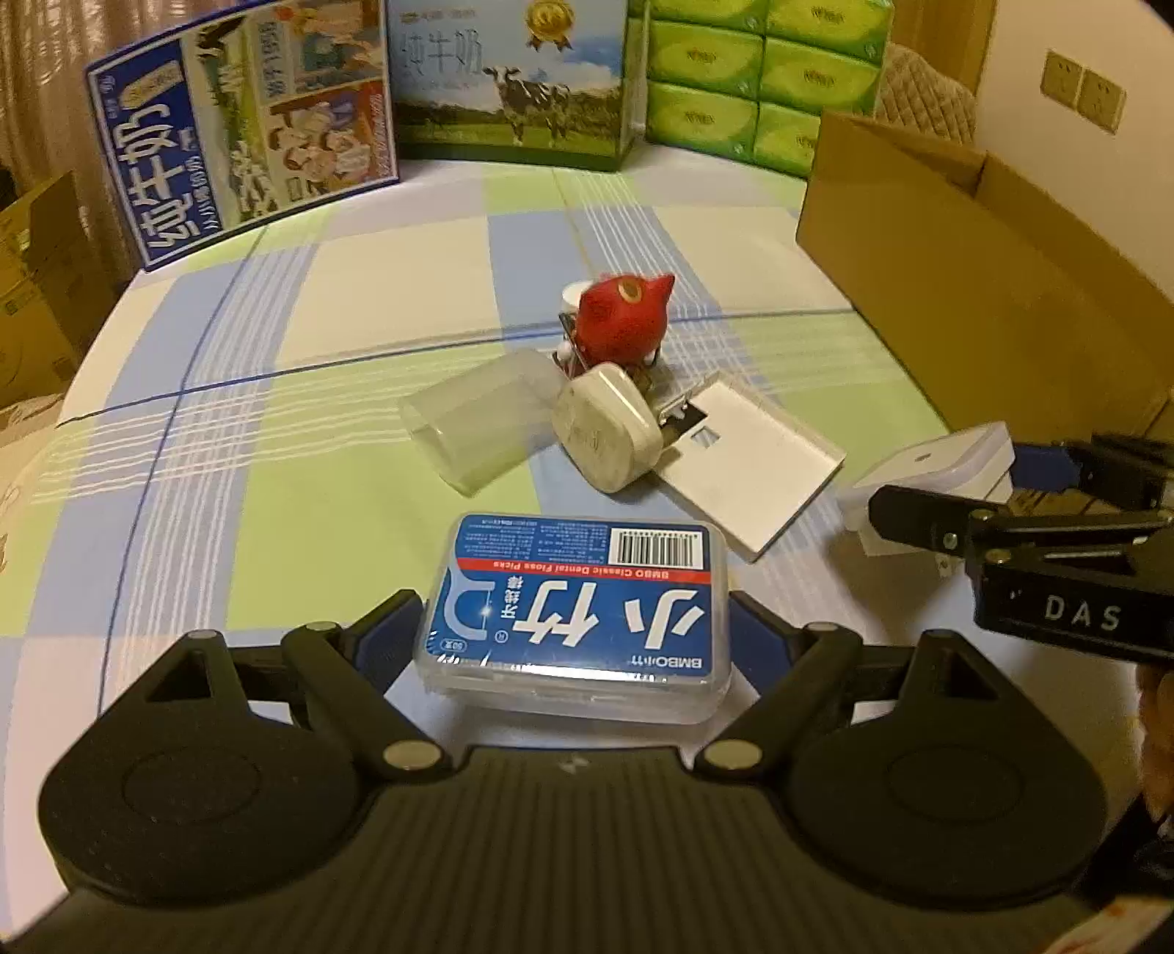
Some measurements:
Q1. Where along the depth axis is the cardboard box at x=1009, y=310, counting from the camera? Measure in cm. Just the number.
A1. 21.4

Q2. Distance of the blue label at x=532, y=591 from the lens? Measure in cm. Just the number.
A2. 14.4

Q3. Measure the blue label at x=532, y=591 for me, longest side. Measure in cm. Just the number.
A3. 7.4

